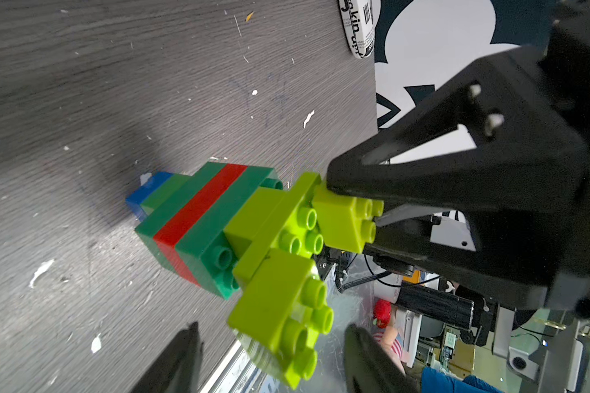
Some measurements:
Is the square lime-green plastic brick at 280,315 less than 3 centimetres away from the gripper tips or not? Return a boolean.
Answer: True
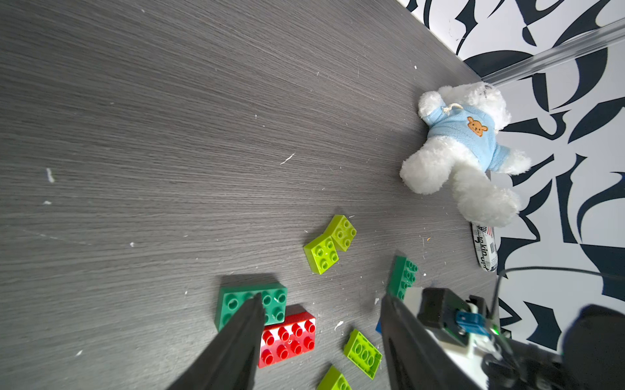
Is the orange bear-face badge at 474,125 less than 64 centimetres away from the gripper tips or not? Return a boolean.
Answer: True
